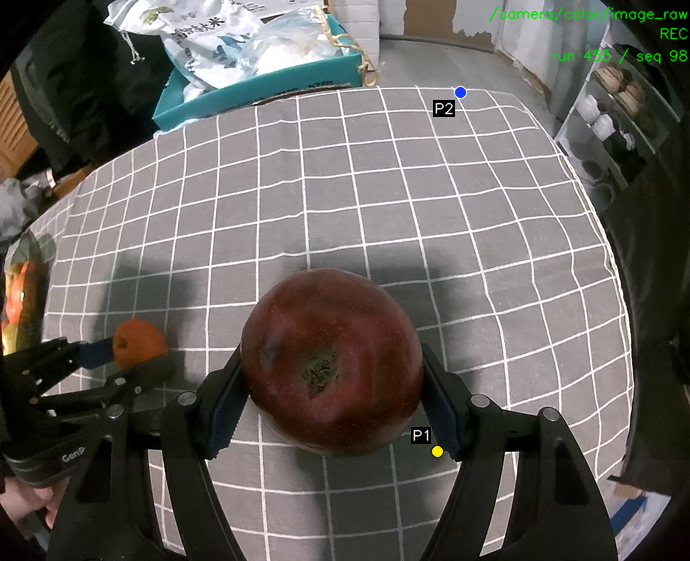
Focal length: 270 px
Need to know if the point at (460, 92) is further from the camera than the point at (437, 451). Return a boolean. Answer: True
